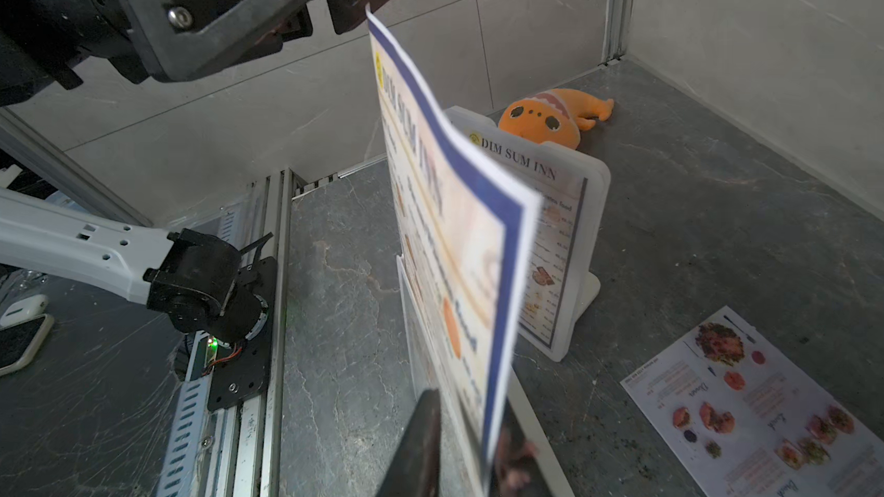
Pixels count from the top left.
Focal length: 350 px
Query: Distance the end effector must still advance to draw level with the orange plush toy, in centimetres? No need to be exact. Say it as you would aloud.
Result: forty-three centimetres
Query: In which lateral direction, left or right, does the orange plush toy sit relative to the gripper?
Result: right
